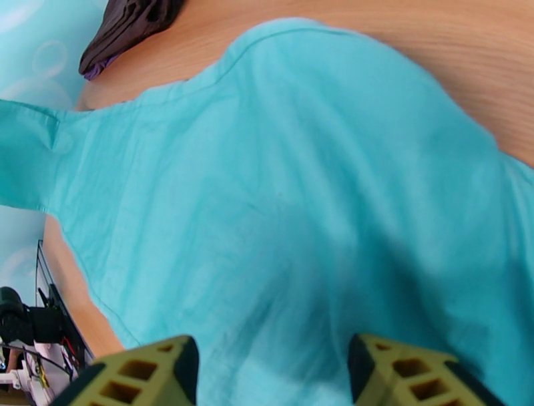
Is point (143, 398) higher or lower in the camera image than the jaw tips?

Lower.

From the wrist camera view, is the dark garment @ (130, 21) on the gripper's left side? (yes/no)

Yes.

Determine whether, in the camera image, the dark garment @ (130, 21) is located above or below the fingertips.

Above.

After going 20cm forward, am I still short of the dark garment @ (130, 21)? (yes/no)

Yes.

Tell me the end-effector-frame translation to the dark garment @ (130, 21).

18.9cm to the left, 18.2cm up and 28.3cm forward.

